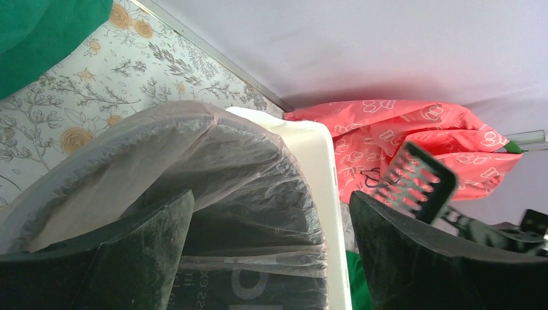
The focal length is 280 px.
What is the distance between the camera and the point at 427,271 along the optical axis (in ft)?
0.245

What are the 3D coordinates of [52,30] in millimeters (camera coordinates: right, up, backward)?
(-258, 148, -318)

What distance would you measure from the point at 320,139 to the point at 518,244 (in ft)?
1.153

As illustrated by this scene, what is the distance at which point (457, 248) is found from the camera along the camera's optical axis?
0.072 metres

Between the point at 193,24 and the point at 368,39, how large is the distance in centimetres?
32.4

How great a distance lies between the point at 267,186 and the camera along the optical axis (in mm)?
242

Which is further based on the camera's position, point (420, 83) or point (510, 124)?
point (510, 124)

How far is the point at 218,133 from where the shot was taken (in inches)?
7.07

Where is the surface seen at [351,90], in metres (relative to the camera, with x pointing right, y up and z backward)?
(0.183, 0.164, -0.671)

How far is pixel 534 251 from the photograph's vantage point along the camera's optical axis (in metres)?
0.392

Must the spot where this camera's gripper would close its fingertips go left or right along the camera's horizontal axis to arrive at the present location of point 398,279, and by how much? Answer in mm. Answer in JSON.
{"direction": "right", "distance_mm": 43}

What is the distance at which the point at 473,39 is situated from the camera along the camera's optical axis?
0.490 metres

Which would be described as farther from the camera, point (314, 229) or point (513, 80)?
point (513, 80)

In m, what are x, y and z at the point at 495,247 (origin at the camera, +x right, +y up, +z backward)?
(0.311, -0.126, -0.387)

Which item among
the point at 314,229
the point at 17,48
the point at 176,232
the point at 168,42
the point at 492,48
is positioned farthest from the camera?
the point at 492,48

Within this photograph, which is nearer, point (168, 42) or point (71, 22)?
point (71, 22)

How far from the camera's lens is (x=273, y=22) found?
490 millimetres

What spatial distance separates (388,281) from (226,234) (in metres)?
0.210

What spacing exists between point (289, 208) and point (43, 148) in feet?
0.969

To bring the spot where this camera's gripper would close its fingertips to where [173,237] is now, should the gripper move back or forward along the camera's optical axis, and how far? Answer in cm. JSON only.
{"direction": "back", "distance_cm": 2.9}

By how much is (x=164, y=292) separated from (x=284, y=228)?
0.155m

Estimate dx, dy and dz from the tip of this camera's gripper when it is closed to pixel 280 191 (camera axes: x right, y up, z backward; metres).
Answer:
(0.007, -0.011, -0.094)

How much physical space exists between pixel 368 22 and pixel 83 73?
44.3 centimetres

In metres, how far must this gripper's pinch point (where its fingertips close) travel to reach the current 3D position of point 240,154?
0.069

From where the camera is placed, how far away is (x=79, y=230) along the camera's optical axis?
142 millimetres

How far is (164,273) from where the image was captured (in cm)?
11.1

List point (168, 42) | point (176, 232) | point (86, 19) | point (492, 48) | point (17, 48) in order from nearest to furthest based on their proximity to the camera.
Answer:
point (176, 232)
point (17, 48)
point (86, 19)
point (168, 42)
point (492, 48)
